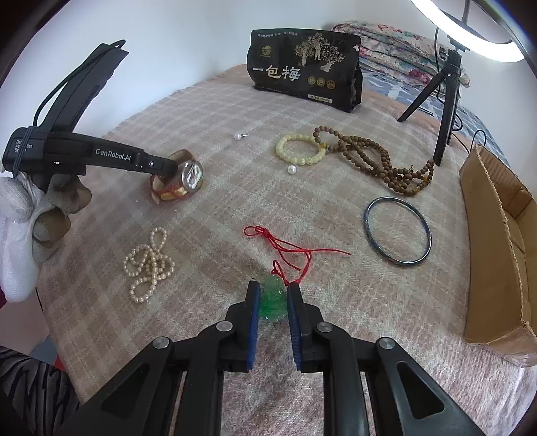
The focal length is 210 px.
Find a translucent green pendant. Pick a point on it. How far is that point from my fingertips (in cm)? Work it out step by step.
Where the fingertips would meet: pixel (271, 290), depth ≈ 12.9 cm
Translucent green pendant: pixel (273, 296), depth ≈ 12.0 cm
Ahead = object depth − fingertip depth = 12.0 − 12.9 = -0.9 cm
Right of the fingertips ≈ 0.1 cm
Down from the fingertips ≈ 0.2 cm
Distance = √(ahead² + right² + down²) = √((-0.9)² + 0.1² + 0.2²) = 0.9 cm
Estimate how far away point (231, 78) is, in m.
0.45
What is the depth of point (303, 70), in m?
0.29
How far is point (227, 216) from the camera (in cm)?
16.9
